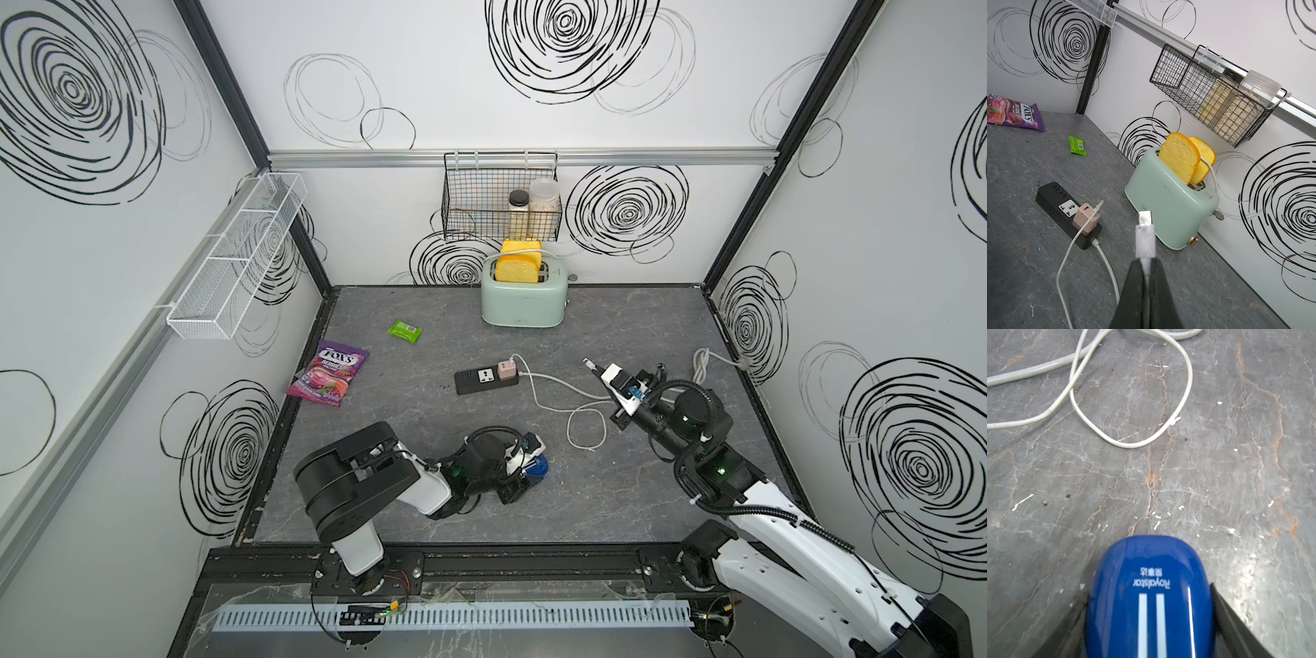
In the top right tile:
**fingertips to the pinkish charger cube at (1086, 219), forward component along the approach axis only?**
20.4 cm

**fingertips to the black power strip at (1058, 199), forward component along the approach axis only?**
26.3 cm

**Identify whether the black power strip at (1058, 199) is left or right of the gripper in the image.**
Left

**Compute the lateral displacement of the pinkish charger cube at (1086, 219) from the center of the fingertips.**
11.4 cm left

